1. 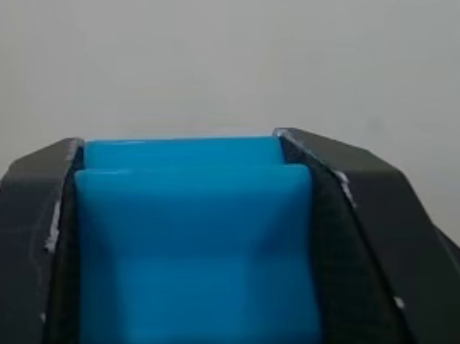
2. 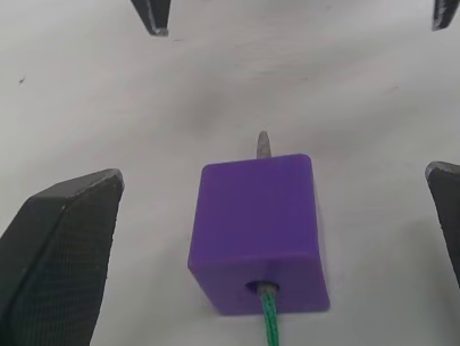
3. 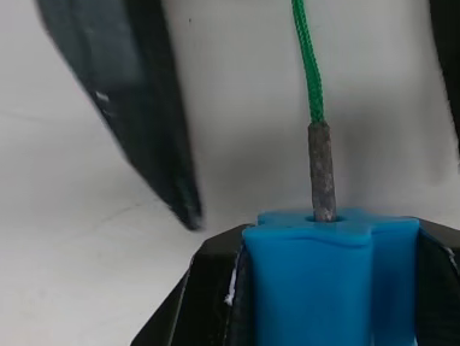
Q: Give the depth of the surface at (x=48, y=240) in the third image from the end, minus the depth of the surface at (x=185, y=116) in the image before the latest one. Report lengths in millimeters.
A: -100 millimetres
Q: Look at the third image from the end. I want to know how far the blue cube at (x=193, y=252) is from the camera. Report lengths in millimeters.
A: about 82 millimetres
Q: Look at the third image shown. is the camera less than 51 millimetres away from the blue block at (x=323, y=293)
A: no
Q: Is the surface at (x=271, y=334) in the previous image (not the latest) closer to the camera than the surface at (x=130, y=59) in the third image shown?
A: no
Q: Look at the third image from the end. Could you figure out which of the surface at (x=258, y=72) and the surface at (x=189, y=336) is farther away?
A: the surface at (x=258, y=72)
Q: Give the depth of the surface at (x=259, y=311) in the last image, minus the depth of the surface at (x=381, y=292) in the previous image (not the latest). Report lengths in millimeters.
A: -26 millimetres
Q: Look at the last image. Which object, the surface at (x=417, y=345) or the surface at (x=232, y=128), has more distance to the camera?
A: the surface at (x=232, y=128)
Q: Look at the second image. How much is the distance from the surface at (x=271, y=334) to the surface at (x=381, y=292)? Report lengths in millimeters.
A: about 28 millimetres
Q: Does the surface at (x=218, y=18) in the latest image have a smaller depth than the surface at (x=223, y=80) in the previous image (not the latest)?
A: yes
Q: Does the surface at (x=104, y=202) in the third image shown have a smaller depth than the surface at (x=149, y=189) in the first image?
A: no
